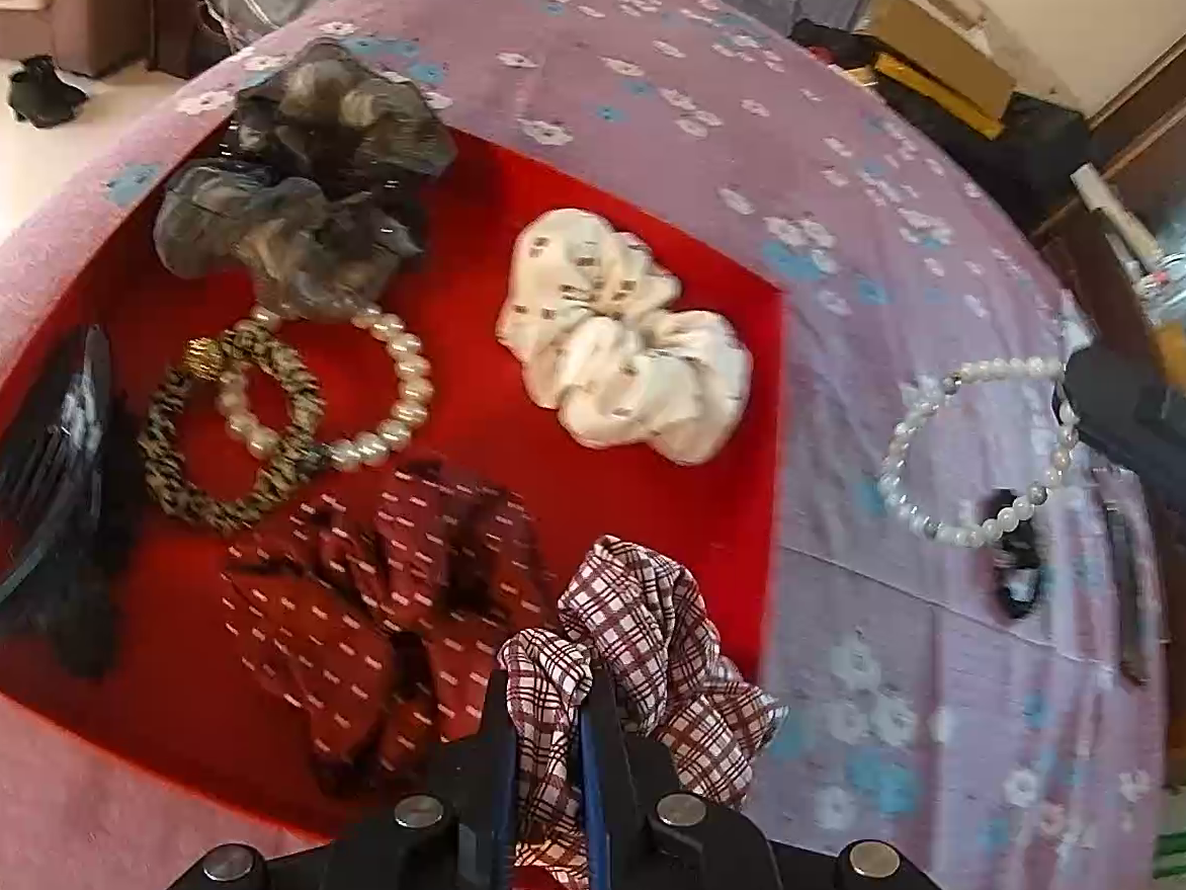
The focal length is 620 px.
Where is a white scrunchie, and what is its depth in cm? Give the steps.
Location: (628, 338)
Edge pixels: (512, 251), (723, 447)
Apparent span = √((723 − 512)² + (447 − 251)²) = 288 px
Actual span ≈ 10.0 cm
Distance = focal length × actual span / apparent span = 620 × 10.0 / 288 = 21.5 cm
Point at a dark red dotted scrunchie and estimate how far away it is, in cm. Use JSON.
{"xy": [375, 601], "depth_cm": 14.2}
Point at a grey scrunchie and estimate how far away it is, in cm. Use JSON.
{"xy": [305, 186], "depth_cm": 16.0}
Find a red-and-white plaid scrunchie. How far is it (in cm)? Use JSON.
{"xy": [649, 642], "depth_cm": 11.4}
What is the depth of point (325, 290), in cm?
16.9
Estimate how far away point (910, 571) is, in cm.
26.4
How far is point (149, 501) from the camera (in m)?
0.15
